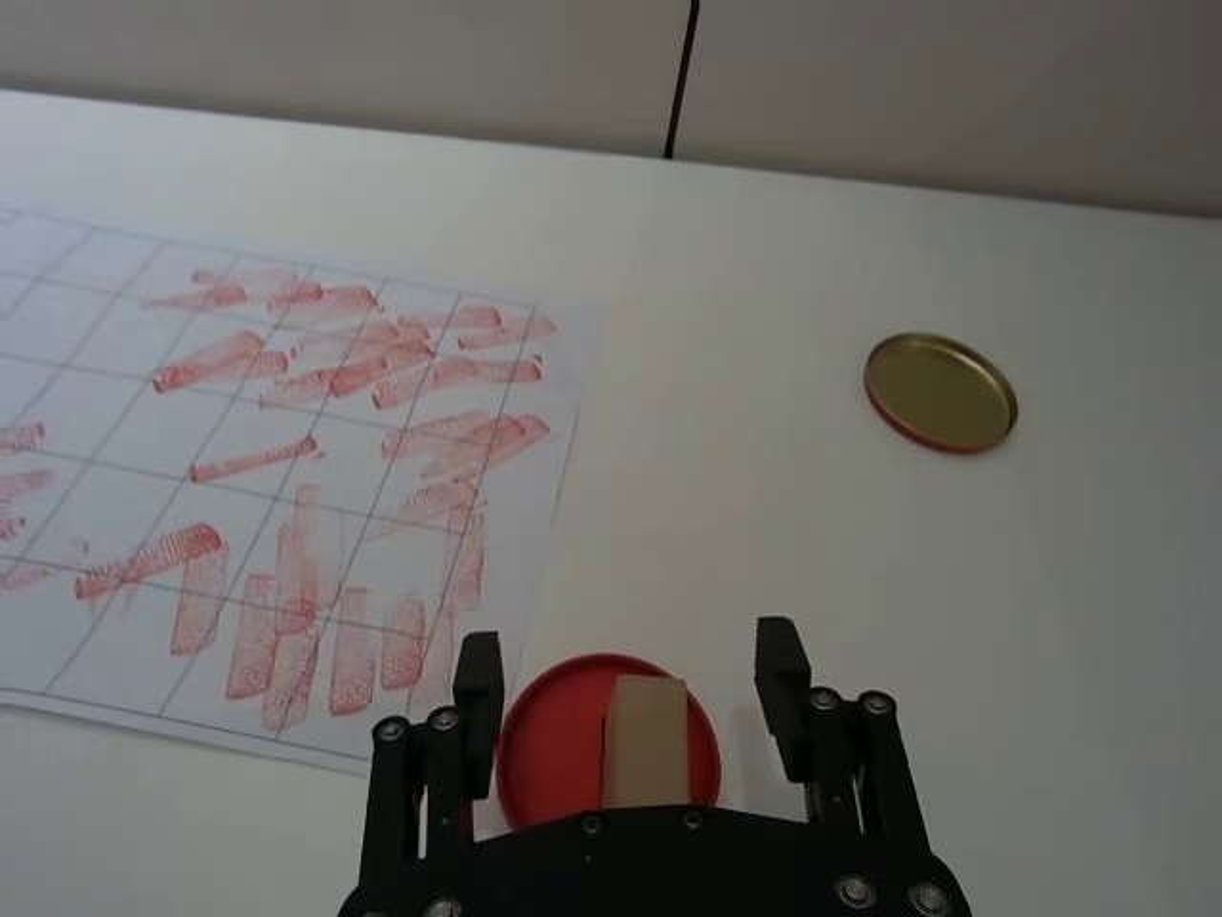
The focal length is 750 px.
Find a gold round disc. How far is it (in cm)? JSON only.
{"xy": [930, 386], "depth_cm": 34.3}
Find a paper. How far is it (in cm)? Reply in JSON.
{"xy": [281, 472], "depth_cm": 27.4}
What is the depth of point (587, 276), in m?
0.358
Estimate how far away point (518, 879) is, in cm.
10.2
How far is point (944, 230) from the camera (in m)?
0.418
